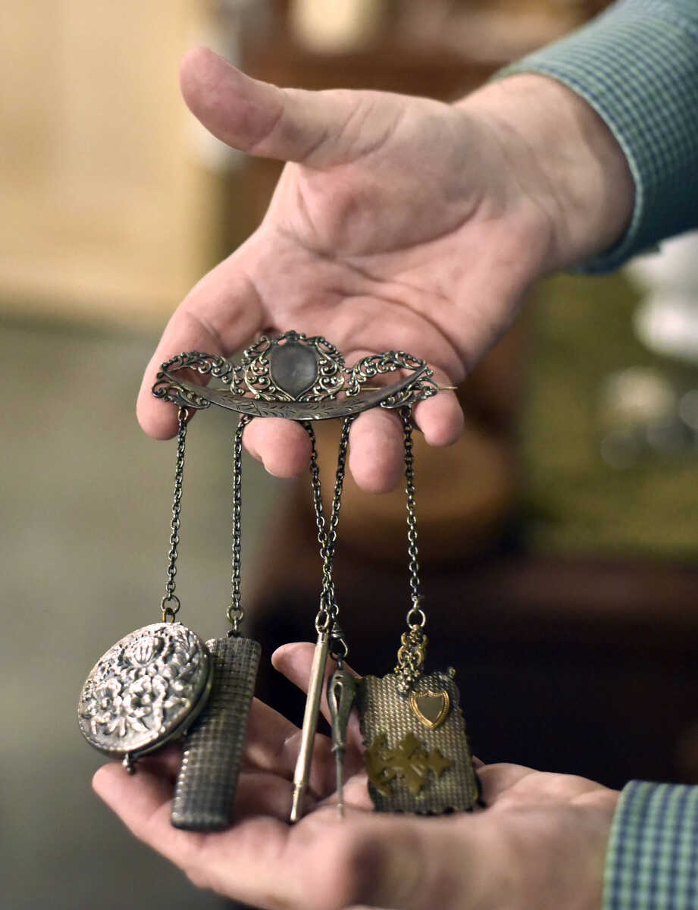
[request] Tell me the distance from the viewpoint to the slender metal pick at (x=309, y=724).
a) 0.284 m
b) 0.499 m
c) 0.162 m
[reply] b
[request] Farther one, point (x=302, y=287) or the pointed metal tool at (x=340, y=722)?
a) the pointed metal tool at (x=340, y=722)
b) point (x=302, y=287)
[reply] b
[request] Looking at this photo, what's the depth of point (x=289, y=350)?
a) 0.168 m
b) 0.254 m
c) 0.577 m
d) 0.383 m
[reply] c
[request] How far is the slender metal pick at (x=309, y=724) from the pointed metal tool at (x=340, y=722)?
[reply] 0.011 m.
